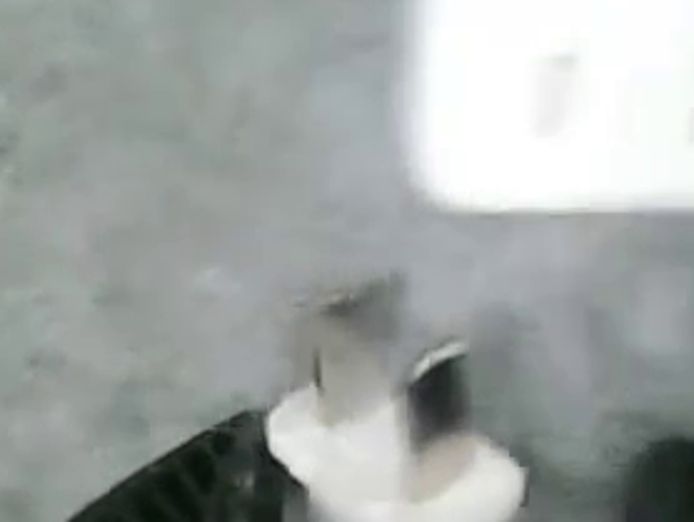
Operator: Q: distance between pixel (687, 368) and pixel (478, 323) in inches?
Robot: 1
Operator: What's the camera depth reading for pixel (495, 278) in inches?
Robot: 4
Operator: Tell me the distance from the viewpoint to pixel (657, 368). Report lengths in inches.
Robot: 5
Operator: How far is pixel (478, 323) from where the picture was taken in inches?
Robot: 4
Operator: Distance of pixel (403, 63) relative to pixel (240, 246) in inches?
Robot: 1
